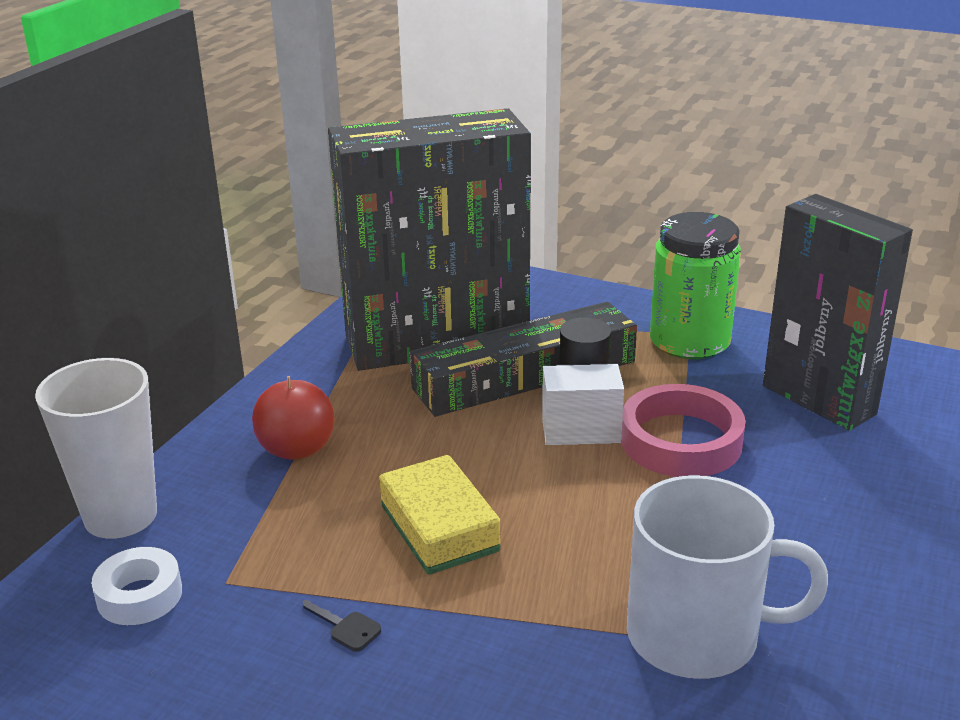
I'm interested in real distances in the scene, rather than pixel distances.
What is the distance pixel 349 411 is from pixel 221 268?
0.487 m

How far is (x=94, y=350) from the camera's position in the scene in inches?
48.55

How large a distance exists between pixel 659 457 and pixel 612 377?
0.248 feet

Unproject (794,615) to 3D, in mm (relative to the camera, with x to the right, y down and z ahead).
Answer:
(196, 160, 735)

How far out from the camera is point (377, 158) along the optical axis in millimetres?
949

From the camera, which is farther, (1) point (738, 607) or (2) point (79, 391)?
(2) point (79, 391)

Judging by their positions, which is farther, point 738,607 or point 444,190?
point 444,190

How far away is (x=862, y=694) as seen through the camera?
28.23 inches

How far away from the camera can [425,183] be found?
38.21 inches

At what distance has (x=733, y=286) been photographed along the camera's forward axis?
1.025m

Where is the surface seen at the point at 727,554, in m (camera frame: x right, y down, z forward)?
(0.162, 0.127, 0.770)

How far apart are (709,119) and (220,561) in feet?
11.487

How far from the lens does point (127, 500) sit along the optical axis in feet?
2.751

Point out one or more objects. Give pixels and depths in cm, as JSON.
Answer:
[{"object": "sponge", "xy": [440, 514], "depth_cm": 82.3}]

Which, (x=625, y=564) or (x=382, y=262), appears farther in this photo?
(x=382, y=262)

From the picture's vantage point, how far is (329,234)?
9.494 feet

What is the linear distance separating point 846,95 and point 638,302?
3.427 metres

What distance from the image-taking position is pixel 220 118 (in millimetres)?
4136
